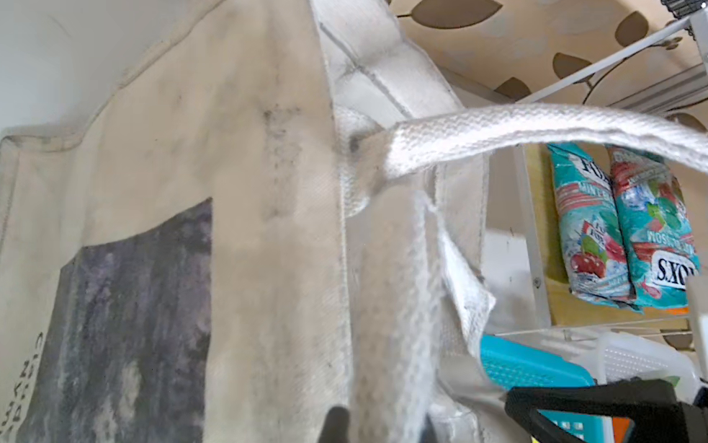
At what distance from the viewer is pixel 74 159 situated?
359mm

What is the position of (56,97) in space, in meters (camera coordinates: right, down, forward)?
(-0.233, -0.093, 0.386)

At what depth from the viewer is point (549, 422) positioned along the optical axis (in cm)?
26.7

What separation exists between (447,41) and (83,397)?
0.59m

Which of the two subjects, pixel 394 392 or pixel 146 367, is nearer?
pixel 394 392

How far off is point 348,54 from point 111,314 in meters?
0.16

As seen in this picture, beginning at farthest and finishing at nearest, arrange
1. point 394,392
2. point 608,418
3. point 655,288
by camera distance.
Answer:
point 655,288 → point 608,418 → point 394,392

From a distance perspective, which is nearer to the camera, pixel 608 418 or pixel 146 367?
pixel 146 367

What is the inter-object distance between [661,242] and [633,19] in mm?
333

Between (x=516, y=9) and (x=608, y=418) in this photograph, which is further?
(x=516, y=9)

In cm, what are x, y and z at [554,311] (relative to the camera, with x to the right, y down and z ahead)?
(18.2, 7.3, 43.6)

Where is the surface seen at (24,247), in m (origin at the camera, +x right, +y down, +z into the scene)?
(-0.228, 0.014, 0.353)

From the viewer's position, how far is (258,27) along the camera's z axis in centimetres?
19.3

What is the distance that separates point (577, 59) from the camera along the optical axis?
28.18 inches

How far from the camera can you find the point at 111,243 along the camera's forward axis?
0.25 m

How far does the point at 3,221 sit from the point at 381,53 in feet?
0.98

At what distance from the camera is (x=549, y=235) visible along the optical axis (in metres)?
0.46

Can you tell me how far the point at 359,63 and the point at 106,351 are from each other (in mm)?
167

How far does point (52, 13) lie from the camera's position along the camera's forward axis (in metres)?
0.40

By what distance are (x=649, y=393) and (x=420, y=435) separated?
0.750 feet

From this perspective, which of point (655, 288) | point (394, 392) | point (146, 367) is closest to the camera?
point (394, 392)

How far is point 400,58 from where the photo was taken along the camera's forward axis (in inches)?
8.31

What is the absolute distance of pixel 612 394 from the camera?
0.26 meters
